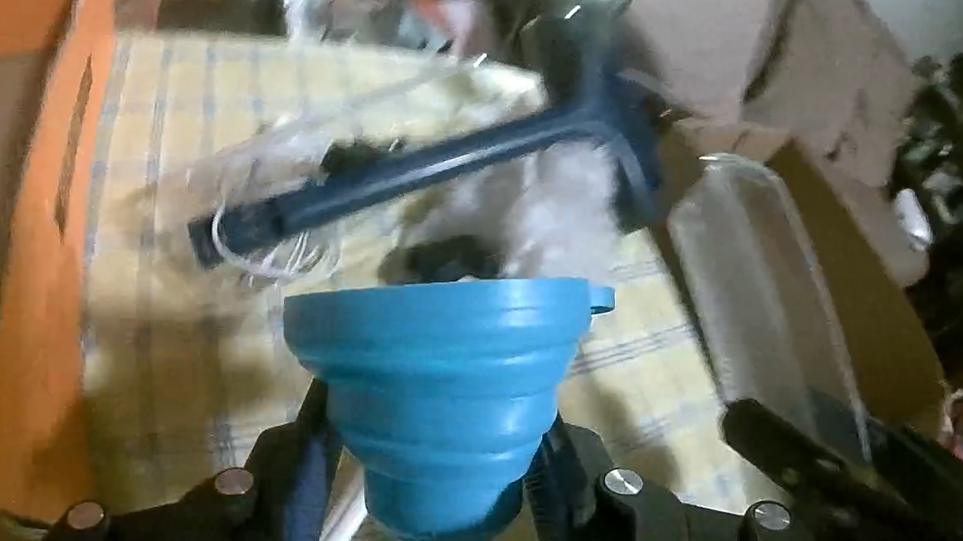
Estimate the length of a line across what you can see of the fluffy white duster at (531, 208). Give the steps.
Physical size ≈ 10.4 cm
Endpoints: (432, 203), (613, 213)
Size in pixels = sqrt((613 - 432)^2 + (213 - 203)^2) = 181 px
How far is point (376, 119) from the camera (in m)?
0.326
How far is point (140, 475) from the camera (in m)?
0.165
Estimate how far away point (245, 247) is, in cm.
21.3
